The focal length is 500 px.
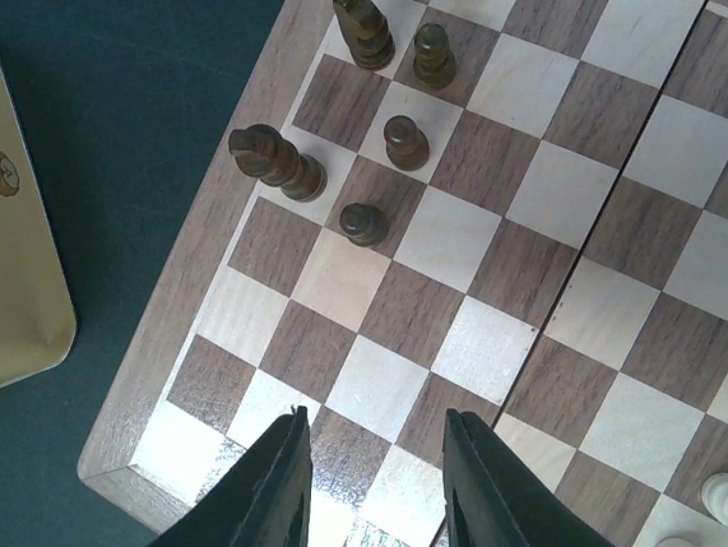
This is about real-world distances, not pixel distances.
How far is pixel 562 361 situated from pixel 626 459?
0.127ft

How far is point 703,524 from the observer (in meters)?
0.165

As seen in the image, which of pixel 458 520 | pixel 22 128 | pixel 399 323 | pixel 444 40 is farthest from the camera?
pixel 22 128

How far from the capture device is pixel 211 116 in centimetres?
22.9

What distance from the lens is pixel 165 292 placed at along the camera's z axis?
0.673ft

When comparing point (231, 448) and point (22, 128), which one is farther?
point (22, 128)

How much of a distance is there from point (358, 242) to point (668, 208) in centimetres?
10.7

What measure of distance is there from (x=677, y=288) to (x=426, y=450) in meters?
0.103

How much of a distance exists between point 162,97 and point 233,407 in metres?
0.148

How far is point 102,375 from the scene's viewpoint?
238 mm

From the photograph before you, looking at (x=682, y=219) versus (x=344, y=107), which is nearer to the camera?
(x=682, y=219)

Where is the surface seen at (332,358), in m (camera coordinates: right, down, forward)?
(-0.012, 0.032, 0.190)

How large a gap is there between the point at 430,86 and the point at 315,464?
148 millimetres

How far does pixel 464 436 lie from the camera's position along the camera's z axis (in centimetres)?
7.9

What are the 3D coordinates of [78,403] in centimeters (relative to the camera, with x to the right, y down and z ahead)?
(-13.9, 6.3, 24.0)

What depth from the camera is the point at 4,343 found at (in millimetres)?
204

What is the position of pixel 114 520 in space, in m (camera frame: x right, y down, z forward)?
(-0.119, 0.117, 0.236)

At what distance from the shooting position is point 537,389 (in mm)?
175

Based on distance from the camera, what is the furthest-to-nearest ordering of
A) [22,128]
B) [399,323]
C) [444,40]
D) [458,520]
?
[22,128], [399,323], [444,40], [458,520]

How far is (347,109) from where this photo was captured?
191 millimetres

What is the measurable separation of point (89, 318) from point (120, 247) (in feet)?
0.123

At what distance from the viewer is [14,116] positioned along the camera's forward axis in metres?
0.248

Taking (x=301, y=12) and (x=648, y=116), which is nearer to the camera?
(x=648, y=116)
